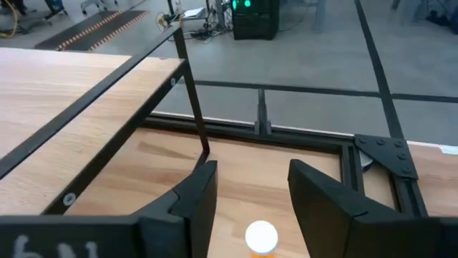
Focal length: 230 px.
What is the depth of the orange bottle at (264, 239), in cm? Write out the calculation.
Real size: about 2.7 cm
Endpoints: (245, 239), (278, 239)
Size in pixels = 278 - 245 = 33 px
Distance from the camera = focal length * real size / size in pixels = 230 * 2.7 / 33 = 18.8 cm
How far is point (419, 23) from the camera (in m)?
2.472
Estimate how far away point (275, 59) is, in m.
2.265
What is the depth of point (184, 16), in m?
3.114
